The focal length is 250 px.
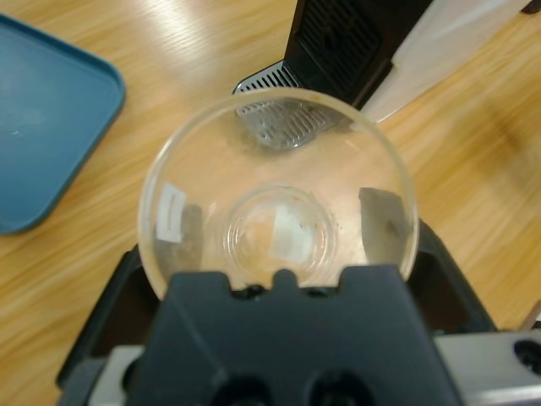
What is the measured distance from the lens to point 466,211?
27.4cm

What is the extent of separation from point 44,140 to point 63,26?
12.3cm

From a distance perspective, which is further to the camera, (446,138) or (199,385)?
(446,138)

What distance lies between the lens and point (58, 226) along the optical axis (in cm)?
19.9

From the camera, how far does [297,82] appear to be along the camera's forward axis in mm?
236

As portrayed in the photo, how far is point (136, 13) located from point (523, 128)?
47.6 centimetres

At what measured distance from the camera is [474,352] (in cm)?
4.7

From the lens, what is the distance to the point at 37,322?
184mm

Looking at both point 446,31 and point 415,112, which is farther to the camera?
point 415,112

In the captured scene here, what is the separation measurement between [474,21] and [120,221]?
0.301 m

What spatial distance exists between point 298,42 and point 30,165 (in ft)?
0.798

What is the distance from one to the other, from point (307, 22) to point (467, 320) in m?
0.215

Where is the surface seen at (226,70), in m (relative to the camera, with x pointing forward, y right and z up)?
(0.254, -0.051, 0.150)

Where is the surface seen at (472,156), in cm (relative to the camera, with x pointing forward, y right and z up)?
(29.1, 22.8, 7.4)

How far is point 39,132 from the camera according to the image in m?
0.208

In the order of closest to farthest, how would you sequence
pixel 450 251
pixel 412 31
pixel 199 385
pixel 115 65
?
pixel 199 385 < pixel 412 31 < pixel 115 65 < pixel 450 251

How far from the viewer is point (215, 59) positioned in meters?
0.254

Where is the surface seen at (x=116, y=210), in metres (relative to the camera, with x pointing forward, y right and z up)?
(0.209, -0.134, 0.008)

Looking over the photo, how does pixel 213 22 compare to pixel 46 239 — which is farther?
pixel 213 22

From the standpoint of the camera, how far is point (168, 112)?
0.234 meters

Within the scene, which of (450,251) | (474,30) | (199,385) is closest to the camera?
(199,385)

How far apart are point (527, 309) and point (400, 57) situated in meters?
0.299

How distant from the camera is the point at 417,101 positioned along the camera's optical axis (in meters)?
0.292
